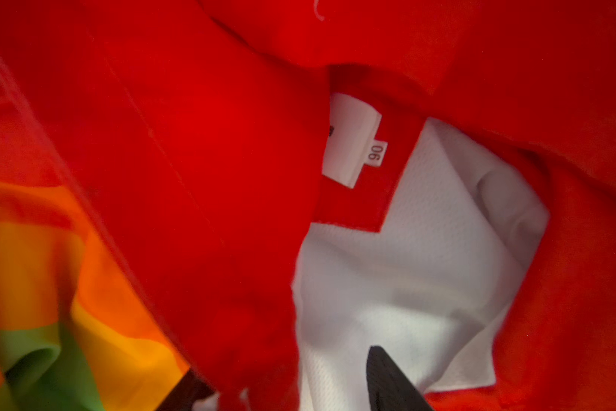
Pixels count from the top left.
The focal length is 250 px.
[INFO] fingertip aim correction toward the size label at column 354, row 140: Right: 1.0 inches / up: 2.7 inches.
[INFO] the size label at column 354, row 140 ahead of fingertips along the approach axis: 1.7 inches.
